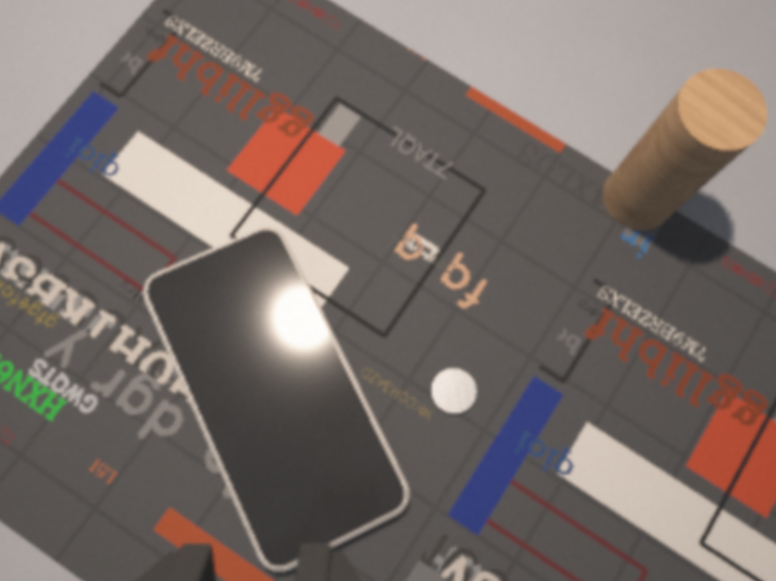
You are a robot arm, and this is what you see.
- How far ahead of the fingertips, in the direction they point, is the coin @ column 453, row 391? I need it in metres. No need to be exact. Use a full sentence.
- Depth-wise, along the approach, the coin @ column 453, row 391 lies in front of the fingers by 0.17 metres.
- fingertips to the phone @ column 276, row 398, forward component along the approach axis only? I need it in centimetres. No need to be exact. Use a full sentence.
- Along the gripper's pointing direction, the phone @ column 276, row 398 lies ahead of the fingertips by 16 centimetres.
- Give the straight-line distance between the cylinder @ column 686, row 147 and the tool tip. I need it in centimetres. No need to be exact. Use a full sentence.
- From the fingertips, the distance to the cylinder @ column 686, row 147 comes to 22 centimetres.
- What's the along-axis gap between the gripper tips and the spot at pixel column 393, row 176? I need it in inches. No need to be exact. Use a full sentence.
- The axial distance from the jaws to the spot at pixel column 393, row 176 is 9 inches.
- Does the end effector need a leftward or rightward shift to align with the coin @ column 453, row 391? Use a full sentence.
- The coin @ column 453, row 391 lies to the gripper's right.
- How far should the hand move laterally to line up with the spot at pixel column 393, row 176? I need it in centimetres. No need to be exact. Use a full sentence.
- Taken left-right from the claw, the spot at pixel column 393, row 176 is located 3 centimetres right.
